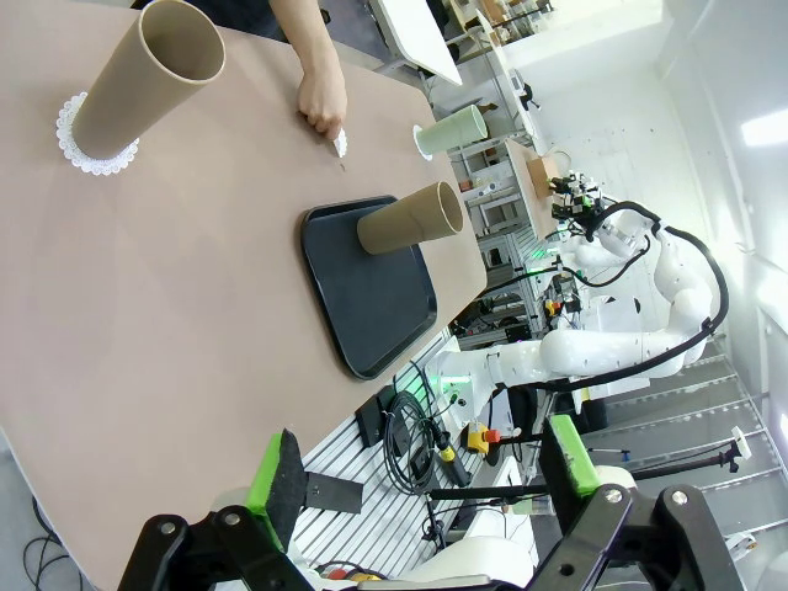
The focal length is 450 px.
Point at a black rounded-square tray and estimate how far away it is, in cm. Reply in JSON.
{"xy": [378, 302], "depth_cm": 73.5}
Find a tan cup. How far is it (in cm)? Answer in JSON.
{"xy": [140, 68], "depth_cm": 25.7}
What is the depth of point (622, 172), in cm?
430.4
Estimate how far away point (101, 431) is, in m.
0.316
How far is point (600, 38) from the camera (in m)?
3.272
